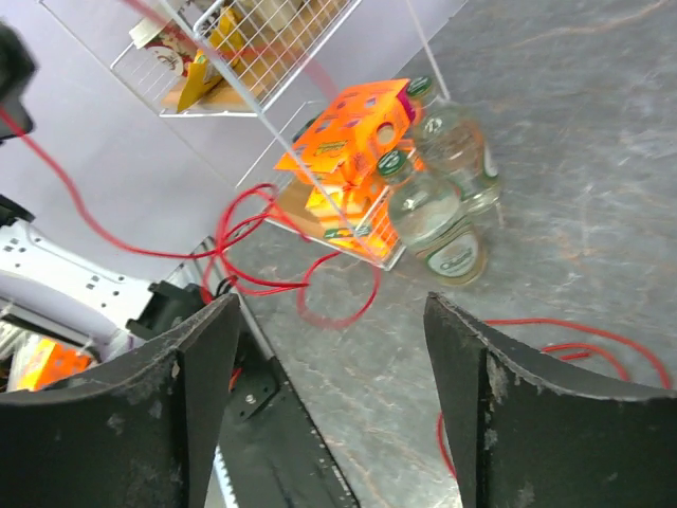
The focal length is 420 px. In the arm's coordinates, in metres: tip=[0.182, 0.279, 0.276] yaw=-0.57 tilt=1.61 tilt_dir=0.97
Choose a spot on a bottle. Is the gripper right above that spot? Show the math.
Bottle: pixel (426, 212)
Where the gripper would land: (515, 470)
Error right in the image: about 0.008 m (measured in the arm's xy plane; from this camera angle, the point appears left of the landing spot)
Error up in the image: about 0.177 m
Image right, in the arm's axes = (cos(yaw), sin(yaw)) = (cos(-0.57), sin(-0.57)) = (0.842, -0.540)
Image up, in the arm's axes = (-sin(yaw), cos(yaw)) = (0.540, 0.842)
Move = error right * image right + error up * image up = 0.008 * (0.842, -0.540) + 0.177 * (0.540, 0.842) = (0.102, 0.145) m
Target = tip + move = (0.182, 0.279) + (0.102, 0.145) = (0.284, 0.424) m
Length of the move = sqrt(0.102^2 + 0.145^2) = 0.177 m
Lined up (within 0.02 m)? 0.177 >= 0.02, so no
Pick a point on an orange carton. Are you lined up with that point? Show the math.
Orange carton: pixel (367, 119)
Where the gripper would land: (515, 470)
Error right in the image: about -0.022 m
Error up in the image: about 0.310 m
Image right, in the arm's axes = (cos(yaw), sin(yaw)) = (cos(-0.57), sin(-0.57)) = (0.842, -0.540)
Image up, in the arm's axes = (-sin(yaw), cos(yaw)) = (0.540, 0.842)
Move = error right * image right + error up * image up = -0.022 * (0.842, -0.540) + 0.310 * (0.540, 0.842) = (0.149, 0.273) m
Target = tip + move = (0.182, 0.279) + (0.149, 0.273) = (0.331, 0.552) m
Length of the move = sqrt(0.149^2 + 0.273^2) = 0.311 m
Lined up (within 0.02 m)? 0.311 >= 0.02, so no
